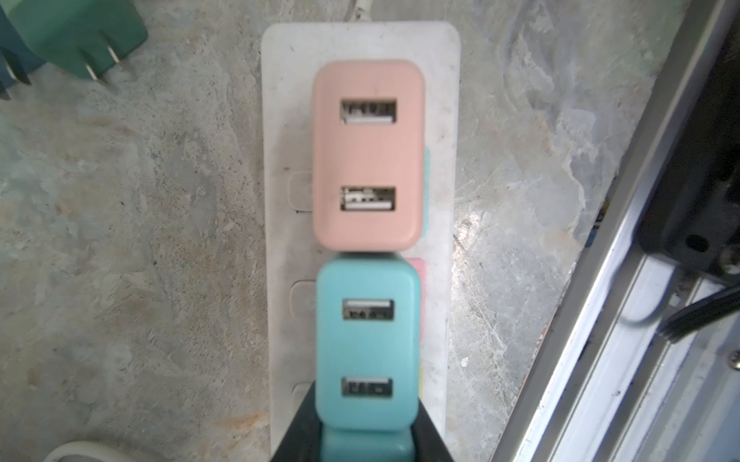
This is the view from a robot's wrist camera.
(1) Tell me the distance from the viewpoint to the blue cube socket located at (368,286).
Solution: It's 2.4 inches away.
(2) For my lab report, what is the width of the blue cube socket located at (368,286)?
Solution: Around 1.0 inches across.
